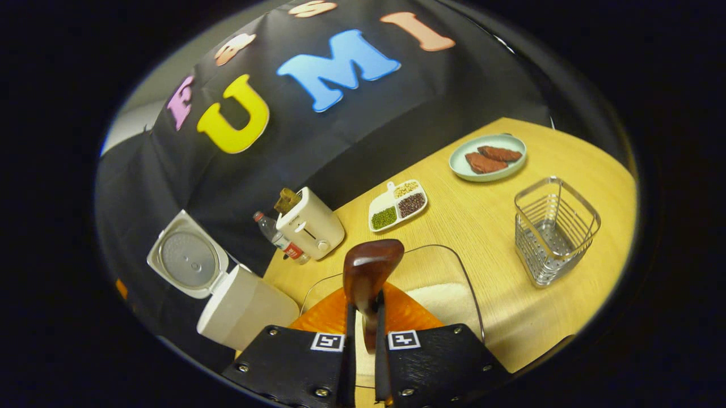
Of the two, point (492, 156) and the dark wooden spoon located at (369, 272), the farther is point (492, 156).
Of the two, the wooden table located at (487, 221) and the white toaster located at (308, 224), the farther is the white toaster.
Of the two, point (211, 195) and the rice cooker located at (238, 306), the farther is point (211, 195).
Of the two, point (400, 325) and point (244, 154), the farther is point (244, 154).
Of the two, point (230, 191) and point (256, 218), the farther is point (230, 191).
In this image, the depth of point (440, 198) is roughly 0.390 m.
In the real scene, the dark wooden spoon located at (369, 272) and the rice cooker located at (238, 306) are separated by 0.302 m, point to point.
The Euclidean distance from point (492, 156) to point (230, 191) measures 0.927 m.
